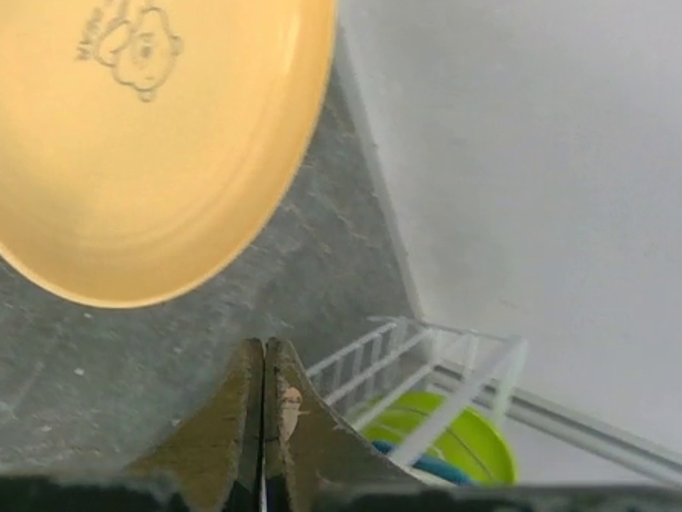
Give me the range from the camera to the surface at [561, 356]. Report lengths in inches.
25.3 in
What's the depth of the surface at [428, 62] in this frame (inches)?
15.5 in
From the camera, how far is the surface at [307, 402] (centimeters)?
10.3 cm
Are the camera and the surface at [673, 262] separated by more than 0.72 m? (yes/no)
No
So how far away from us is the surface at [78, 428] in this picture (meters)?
0.285 m
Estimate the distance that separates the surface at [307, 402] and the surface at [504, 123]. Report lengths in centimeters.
33.9 cm
